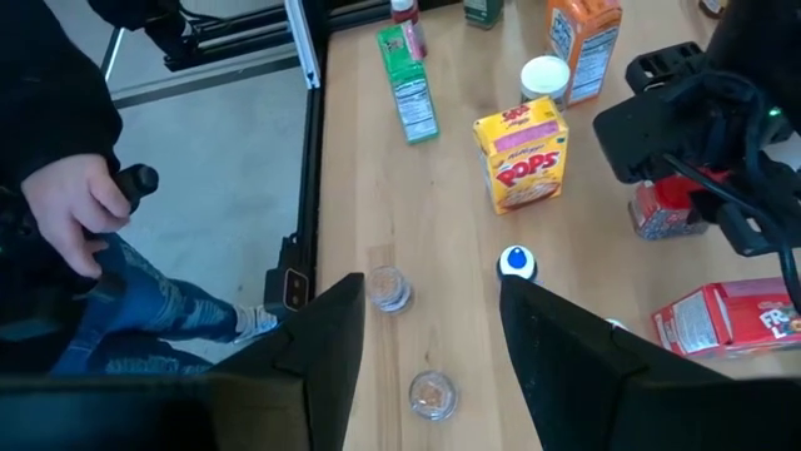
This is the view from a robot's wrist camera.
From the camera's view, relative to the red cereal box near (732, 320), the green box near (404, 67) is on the left.
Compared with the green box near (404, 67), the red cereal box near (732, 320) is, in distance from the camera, closer.
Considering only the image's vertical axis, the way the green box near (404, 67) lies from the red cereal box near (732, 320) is up.
